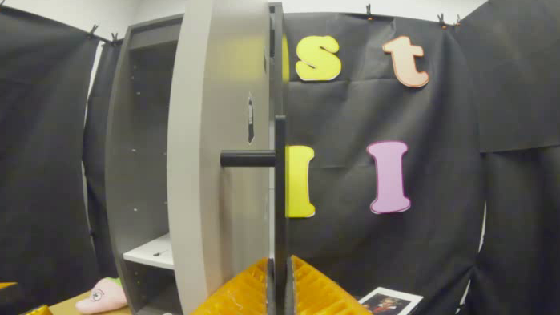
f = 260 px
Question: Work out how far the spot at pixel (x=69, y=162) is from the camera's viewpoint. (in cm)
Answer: 73.6 cm

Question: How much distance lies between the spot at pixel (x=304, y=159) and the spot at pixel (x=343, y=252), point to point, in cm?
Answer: 36.6 cm

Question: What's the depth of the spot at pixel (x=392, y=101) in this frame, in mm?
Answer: 798 mm

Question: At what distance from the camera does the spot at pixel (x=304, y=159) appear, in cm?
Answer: 81.4 cm

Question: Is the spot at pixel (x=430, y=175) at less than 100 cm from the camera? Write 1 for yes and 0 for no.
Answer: 1

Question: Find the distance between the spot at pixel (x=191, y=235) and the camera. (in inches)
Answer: 4.2 in

